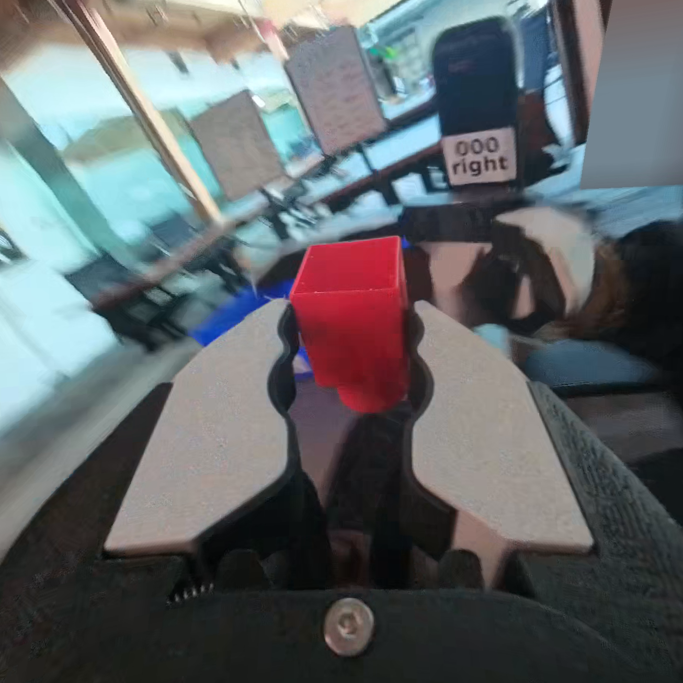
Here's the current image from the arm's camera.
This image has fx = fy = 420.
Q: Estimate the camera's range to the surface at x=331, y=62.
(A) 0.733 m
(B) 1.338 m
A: B
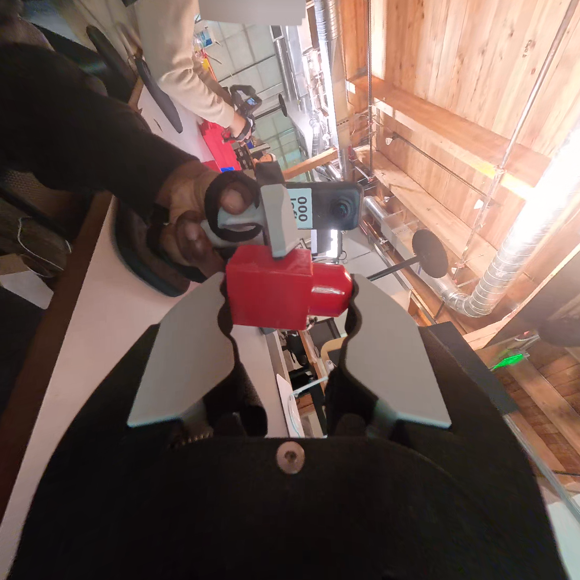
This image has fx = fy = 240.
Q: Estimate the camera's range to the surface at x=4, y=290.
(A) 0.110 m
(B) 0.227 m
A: B
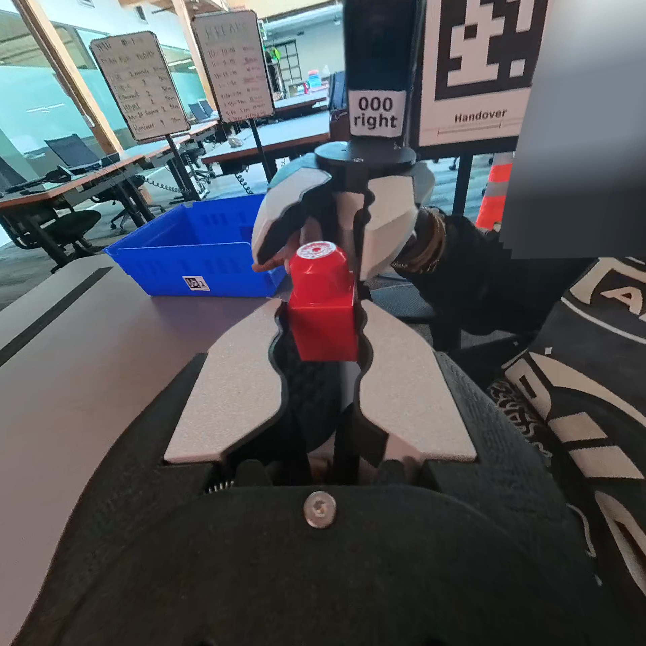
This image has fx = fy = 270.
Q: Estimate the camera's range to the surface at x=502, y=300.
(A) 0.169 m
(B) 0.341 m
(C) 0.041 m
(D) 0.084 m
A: B
